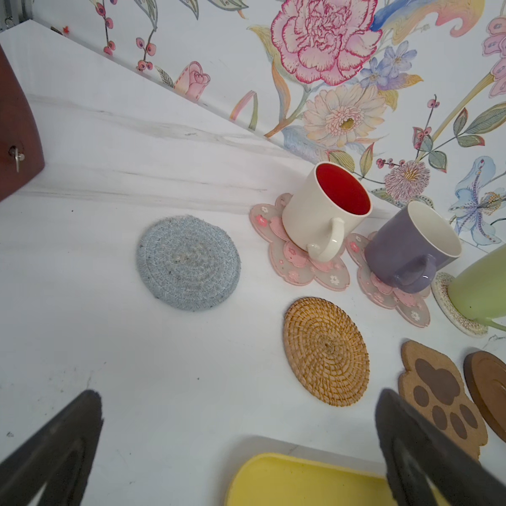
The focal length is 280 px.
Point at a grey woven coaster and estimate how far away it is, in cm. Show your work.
Position in the image: (188, 263)
Endpoints: (138, 241), (236, 285)
Size in pixels = √((236 - 138)² + (285 - 241)²) = 107 px
Physical size ≈ 10.6 cm
Depth = focal length · physical size / size in pixels = 280 · 10.6 / 107 = 27.7 cm
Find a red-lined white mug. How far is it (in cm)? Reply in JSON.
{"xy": [319, 215], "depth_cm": 32.8}
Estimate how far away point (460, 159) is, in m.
0.541
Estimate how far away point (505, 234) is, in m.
0.644
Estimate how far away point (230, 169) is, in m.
0.411
